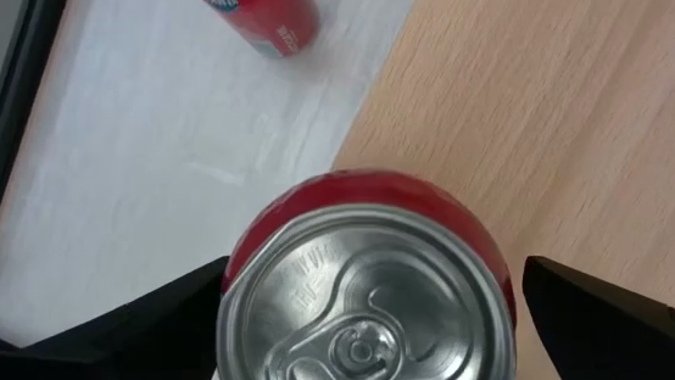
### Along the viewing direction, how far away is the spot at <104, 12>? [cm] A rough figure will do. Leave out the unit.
35

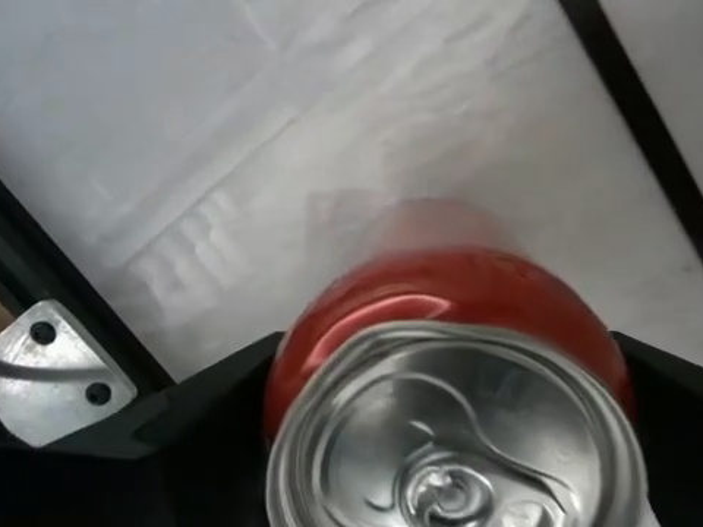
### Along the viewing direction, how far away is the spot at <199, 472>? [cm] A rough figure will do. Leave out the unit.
7

